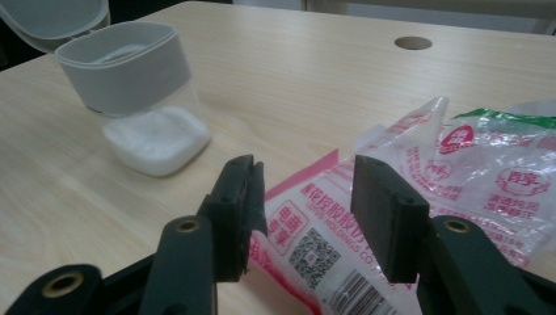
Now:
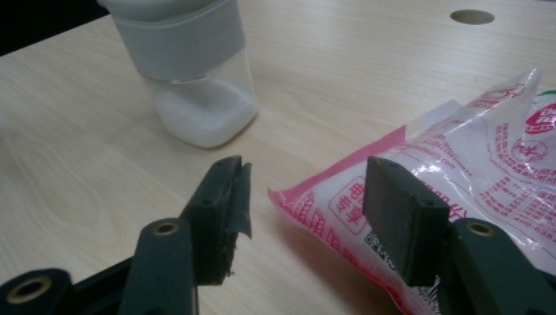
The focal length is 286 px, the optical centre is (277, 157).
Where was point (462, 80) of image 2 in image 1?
[400, 102]
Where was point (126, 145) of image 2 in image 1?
[79, 176]
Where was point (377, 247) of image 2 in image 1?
[298, 267]
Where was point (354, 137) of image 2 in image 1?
[299, 160]
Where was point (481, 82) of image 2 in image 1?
[417, 103]
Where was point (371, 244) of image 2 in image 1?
[294, 264]
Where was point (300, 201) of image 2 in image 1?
hidden
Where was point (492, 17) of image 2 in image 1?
[430, 43]
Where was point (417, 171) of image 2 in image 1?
[335, 194]
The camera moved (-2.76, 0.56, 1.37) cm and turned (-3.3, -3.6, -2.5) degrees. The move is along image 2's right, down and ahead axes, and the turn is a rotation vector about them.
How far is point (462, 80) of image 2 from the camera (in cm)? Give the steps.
Match in image 1: (400, 102)
Lens distortion: small
Corrected for the turn = (400, 102) rotated by (3.3, 3.6, 2.5) degrees = (426, 89)
Shift in x = 426 - 462 = -36 px
Pixels from centre = 426 - 277 = 149 px
Depth = (focal length * move right - pixels from centre * move ahead) / shift = (286 * (-2.76) - 149 * 1.37) / (-36) = (-789.36 - 204.13) / (-36) = -993.49 / (-36) = 27.6 cm
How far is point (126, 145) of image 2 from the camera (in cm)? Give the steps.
Match in image 1: (79, 176)
Lens distortion: small
Corrected for the turn = (79, 176) rotated by (3.3, 3.6, 2.5) degrees = (104, 151)
Shift in x = 104 - 126 = -22 px
Pixels from centre = 104 - 277 = -173 px
Depth = (focal length * move right - pixels from centre * move ahead) / shift = (286 * (-2.76) - (-173) * 1.37) / (-22) = (-789.36 - (-237.01)) / (-22) = -552.35 / (-22) = 25.1 cm
